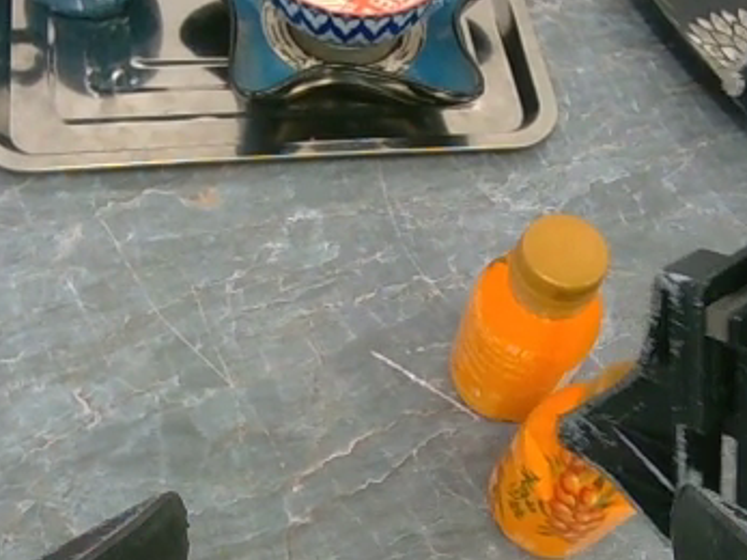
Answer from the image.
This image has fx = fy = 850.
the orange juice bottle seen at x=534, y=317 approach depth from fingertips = 18.7 cm
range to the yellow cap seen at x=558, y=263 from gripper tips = 22.6 cm
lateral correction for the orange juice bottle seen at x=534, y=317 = 4.4 cm to the right
